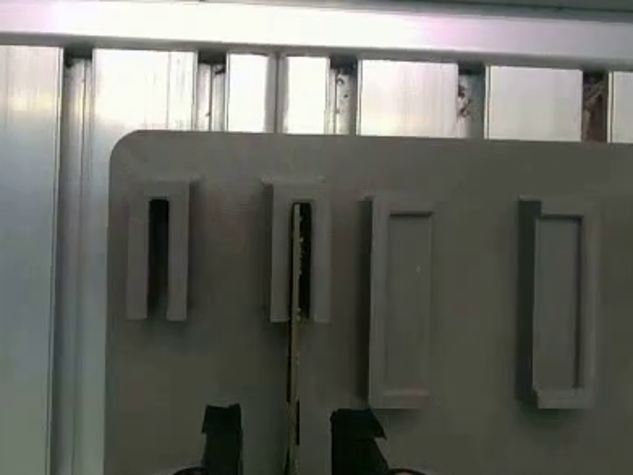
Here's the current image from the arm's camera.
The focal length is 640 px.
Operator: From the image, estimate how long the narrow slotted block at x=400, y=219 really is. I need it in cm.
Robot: 5.7 cm.
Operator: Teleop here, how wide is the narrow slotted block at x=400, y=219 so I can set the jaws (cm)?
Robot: 1.8 cm.
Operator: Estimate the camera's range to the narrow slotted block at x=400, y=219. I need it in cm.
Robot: 17.7 cm.
